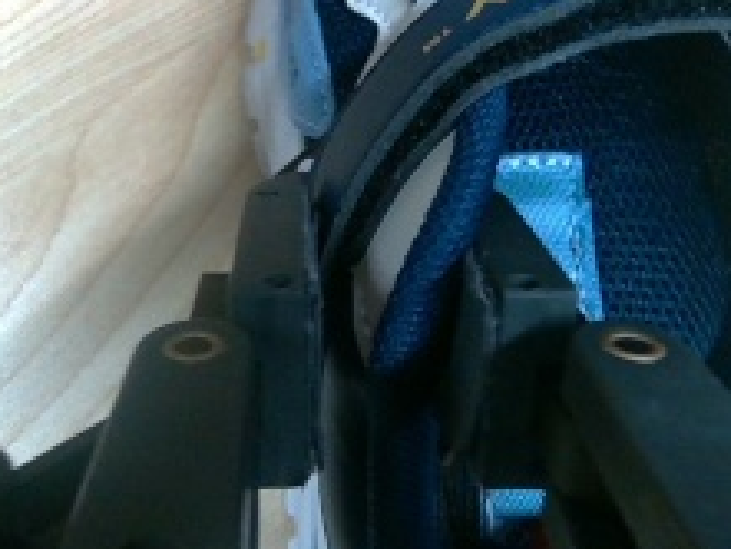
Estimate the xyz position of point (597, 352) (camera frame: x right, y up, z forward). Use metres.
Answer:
(0.024, -0.008, 0.078)

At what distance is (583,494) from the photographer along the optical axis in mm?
77

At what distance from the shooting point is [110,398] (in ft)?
0.522

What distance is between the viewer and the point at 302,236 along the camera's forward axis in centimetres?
9.3

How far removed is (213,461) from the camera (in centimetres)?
6.1

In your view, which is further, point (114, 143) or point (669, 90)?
point (114, 143)

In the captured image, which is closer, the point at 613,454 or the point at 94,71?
the point at 613,454

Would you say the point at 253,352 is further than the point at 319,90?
No

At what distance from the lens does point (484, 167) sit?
0.296ft

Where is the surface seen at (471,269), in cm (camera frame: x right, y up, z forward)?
(1.3, 0.1, 8.8)

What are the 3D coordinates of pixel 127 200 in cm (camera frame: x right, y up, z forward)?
(-5.6, 1.7, 16.4)

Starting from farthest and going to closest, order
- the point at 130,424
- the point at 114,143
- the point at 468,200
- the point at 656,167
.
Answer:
1. the point at 114,143
2. the point at 656,167
3. the point at 468,200
4. the point at 130,424

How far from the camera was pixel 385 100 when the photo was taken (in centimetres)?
9.3

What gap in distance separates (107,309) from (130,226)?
20mm

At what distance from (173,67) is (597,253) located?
0.111m

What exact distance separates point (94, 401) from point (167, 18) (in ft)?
0.304

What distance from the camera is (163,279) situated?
0.536 feet

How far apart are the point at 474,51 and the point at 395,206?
0.022 meters

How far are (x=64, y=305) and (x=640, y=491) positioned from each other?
134 millimetres

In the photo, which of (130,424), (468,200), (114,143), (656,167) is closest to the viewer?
(130,424)

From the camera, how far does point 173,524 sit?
0.055 meters

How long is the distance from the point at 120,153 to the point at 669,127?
117mm

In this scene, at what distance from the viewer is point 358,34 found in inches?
4.87
